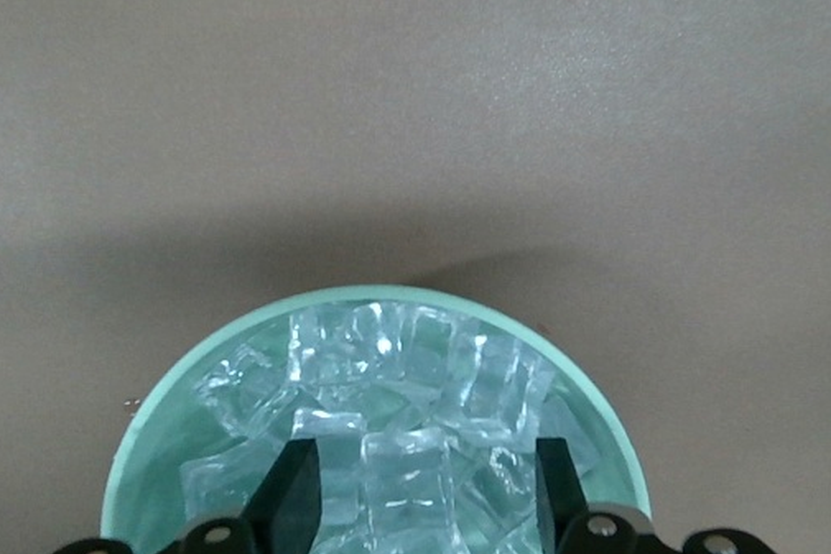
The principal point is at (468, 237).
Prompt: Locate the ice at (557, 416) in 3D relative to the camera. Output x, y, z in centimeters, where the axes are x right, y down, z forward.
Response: (2.3, 4.7, 16.7)

